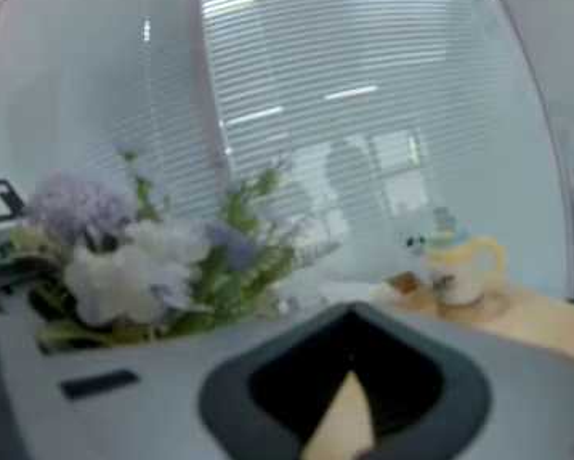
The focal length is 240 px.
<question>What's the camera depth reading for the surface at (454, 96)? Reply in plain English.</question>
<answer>The distance between the lens and the surface at (454, 96) is 52.6 centimeters.</answer>
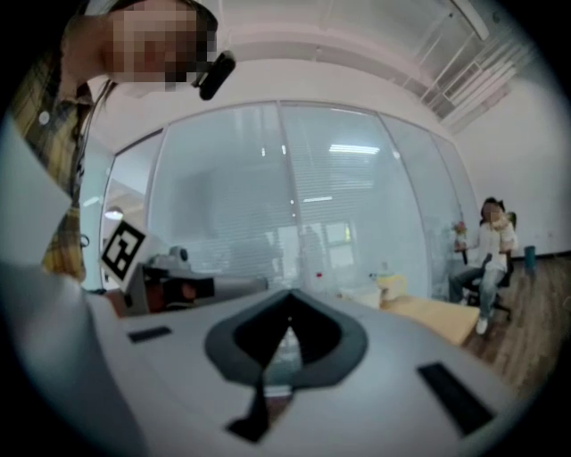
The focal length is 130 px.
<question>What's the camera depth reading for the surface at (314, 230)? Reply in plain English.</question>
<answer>The distance between the lens and the surface at (314, 230) is 81.8 centimeters.</answer>
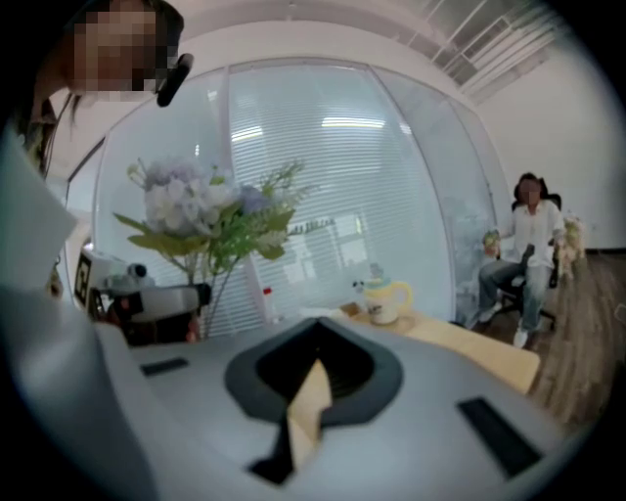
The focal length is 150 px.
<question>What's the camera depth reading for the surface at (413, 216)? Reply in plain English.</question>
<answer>The distance between the lens and the surface at (413, 216) is 70.7 centimeters.</answer>
